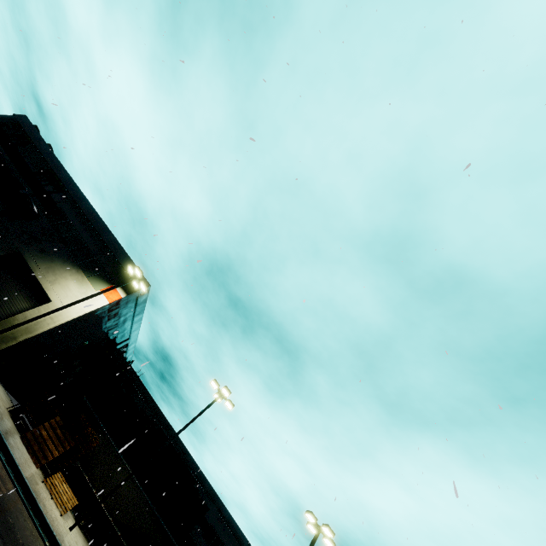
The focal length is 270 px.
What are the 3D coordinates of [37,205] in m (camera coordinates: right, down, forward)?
(-20.04, -5.78, 23.28)

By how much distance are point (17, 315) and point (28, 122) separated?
70.4 feet

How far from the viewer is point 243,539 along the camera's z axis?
3422 cm

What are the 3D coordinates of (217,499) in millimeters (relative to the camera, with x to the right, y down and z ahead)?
(-7111, 29272, 35281)

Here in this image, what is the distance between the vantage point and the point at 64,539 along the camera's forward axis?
11.2 meters

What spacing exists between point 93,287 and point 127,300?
9.23 feet

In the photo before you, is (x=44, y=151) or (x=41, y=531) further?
(x=44, y=151)

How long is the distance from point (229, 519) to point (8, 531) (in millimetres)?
36670

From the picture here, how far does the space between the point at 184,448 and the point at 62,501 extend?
26.1m

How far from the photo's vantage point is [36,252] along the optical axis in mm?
21281

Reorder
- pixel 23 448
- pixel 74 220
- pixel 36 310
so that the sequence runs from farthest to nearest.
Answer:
pixel 74 220 > pixel 36 310 > pixel 23 448

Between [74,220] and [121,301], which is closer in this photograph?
[121,301]

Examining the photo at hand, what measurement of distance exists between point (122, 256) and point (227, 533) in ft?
119

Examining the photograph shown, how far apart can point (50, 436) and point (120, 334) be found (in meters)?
14.1

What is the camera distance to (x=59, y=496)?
13.7 m

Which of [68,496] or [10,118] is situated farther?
[10,118]

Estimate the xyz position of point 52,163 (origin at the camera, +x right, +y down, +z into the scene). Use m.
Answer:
(-21.10, -10.49, 26.12)

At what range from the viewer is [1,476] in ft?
30.5

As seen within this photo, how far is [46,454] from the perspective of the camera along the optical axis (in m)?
14.6

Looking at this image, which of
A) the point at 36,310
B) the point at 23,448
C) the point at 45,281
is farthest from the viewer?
the point at 45,281

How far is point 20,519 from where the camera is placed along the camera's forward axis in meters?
8.78

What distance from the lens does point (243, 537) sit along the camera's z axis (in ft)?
113

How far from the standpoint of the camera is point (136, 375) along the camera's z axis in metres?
38.8
